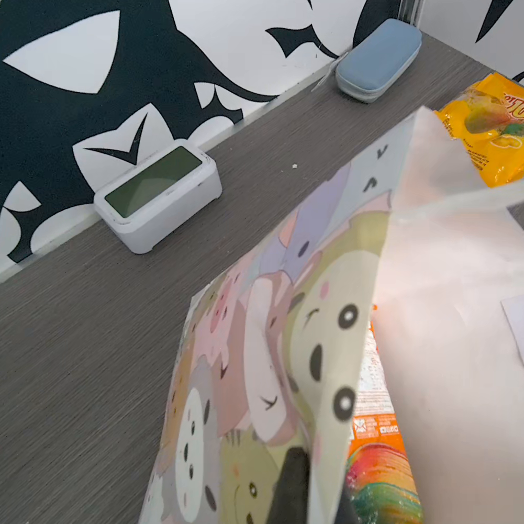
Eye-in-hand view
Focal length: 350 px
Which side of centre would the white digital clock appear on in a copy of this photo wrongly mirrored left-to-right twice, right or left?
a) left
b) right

a) left

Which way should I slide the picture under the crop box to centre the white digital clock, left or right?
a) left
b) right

b) right

